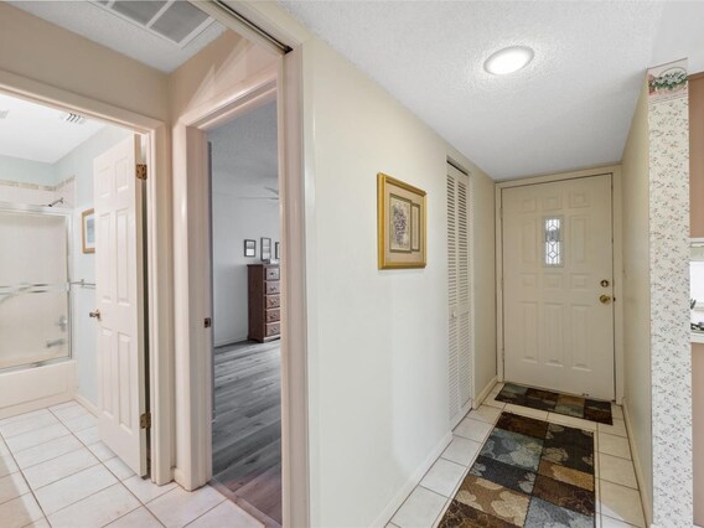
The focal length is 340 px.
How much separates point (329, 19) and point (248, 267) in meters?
4.91

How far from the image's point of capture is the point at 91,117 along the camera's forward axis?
175 cm

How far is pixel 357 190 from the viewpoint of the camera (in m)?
1.54

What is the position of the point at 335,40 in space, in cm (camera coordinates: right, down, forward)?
(-7, -89, 135)

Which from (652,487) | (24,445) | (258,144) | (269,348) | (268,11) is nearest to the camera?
(268,11)

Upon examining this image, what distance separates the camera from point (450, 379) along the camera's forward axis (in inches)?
98.8

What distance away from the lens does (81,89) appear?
1.66 metres

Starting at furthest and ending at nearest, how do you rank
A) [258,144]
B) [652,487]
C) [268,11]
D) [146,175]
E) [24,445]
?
[258,144]
[24,445]
[146,175]
[652,487]
[268,11]

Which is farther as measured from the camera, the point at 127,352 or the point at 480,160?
the point at 480,160

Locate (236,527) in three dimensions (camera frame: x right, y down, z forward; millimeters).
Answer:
(-563, 1282, 1656)

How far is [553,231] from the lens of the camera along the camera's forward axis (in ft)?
10.8

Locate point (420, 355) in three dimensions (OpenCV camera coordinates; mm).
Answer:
(418, 553, 2052)

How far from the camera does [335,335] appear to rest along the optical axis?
1397 millimetres

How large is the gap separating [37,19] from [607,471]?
151 inches

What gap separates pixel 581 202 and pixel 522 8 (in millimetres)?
2558

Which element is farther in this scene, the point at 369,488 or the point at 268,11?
the point at 369,488

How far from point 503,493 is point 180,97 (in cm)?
287

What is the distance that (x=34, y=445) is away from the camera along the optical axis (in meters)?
2.44

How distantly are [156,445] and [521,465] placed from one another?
2.21 metres

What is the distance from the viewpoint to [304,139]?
1.25 metres

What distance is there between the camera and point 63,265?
3.40 metres

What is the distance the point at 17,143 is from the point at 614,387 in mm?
5796

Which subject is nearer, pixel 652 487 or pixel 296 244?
pixel 296 244
